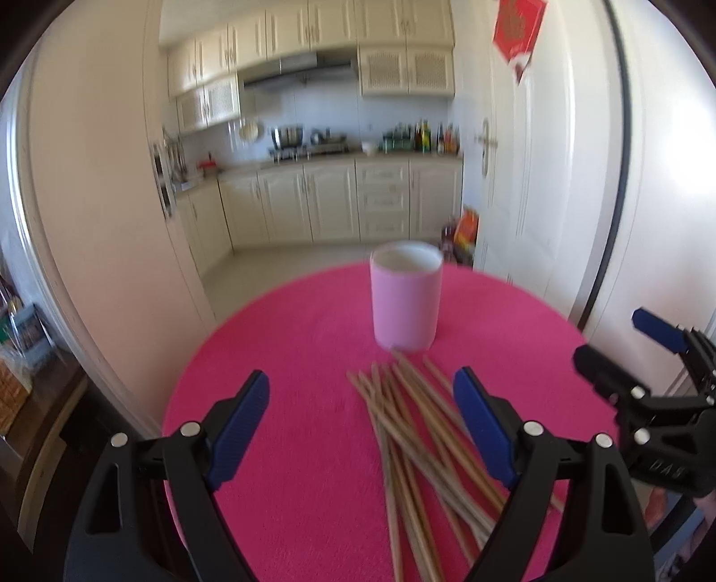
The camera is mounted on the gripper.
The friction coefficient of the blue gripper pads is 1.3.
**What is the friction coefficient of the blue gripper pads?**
The friction coefficient of the blue gripper pads is 1.3.

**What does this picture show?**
A pair of dark gripper fingers with blue pads reaches over a round magenta surface holding a pile of thin sticks and a pink cup, with a kitchen behind.

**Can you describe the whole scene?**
A round, bright magenta surface holds a loose pile of thin, light brown sticks and a pink cup with a white inside. Black gripper fingers with blue pads are in the foreground, and part of another similar gripper shows at the right. Behind is a kitchen with cream cabinets, a range hood, pots and bottles on the counter, and a white door with a red decoration.

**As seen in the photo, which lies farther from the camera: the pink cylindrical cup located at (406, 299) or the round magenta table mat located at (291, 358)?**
The round magenta table mat.

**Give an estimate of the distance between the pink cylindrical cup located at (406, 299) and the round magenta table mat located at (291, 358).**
5.9 inches.

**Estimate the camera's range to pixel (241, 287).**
72.8 inches.

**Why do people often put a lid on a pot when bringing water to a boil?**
A lid keeps the heat in, so the water boils sooner.

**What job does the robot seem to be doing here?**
It seems to be picking up the thin sticks, probably to put them in the pink cup.

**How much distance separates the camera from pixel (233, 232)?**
88.0 inches.

